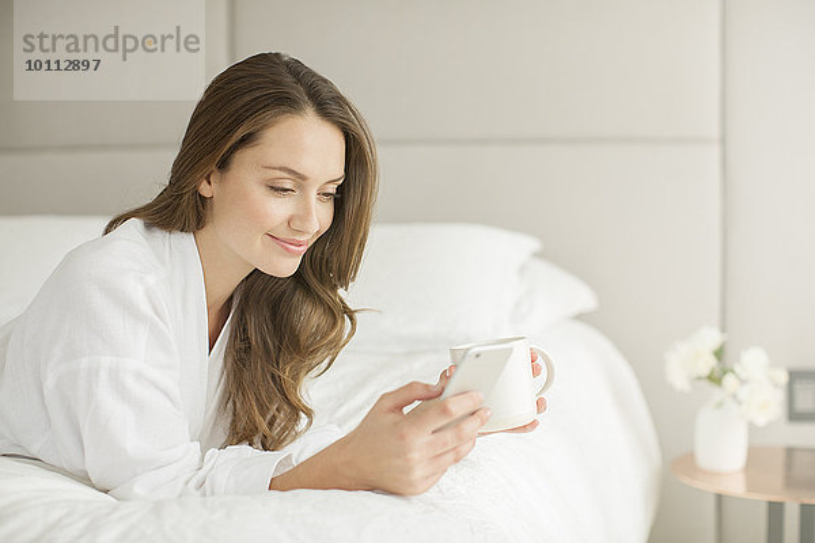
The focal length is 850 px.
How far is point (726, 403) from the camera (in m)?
1.901
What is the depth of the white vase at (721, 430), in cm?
189.4
